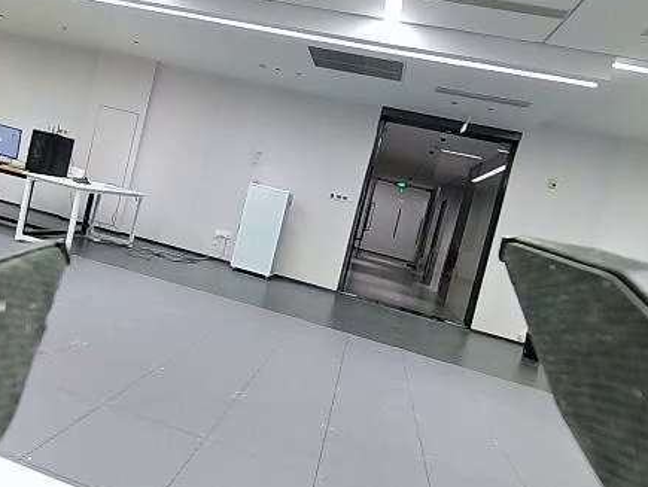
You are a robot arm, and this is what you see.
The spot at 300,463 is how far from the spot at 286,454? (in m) 0.07 m
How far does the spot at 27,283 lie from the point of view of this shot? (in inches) 3 in
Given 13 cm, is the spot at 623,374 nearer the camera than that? yes
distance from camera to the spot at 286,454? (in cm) 184 cm
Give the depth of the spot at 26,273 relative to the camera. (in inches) 3 in
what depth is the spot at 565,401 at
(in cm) 9 cm
